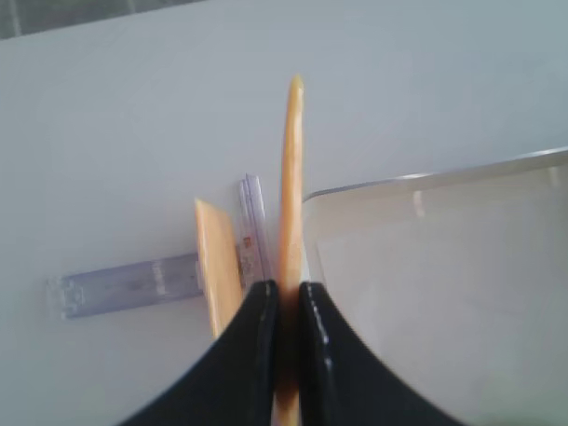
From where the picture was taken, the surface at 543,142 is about 34.4 cm away.
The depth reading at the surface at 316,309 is 10.0 cm.
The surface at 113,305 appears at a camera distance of 37.4 cm.
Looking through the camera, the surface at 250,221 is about 36.3 cm away.
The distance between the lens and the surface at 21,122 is 39.2 cm.
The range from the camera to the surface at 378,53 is 36.1 cm.
